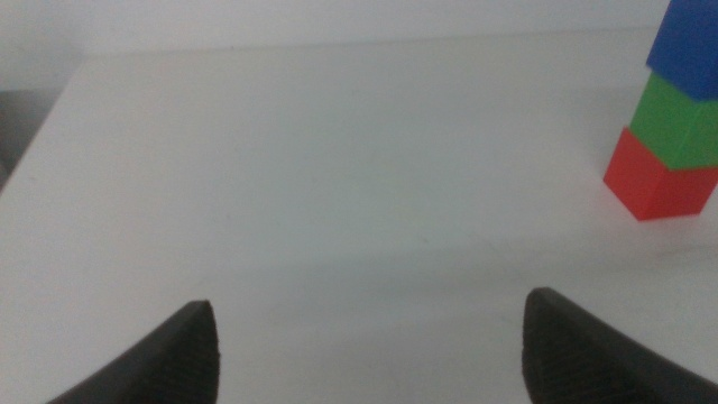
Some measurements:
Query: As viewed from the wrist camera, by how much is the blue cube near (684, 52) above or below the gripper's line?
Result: 47mm up
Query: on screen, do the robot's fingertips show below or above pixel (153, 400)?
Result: above
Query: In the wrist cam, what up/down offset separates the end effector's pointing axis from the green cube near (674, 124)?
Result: 3mm up
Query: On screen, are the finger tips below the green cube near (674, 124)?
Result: yes
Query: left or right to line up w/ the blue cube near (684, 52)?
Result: right
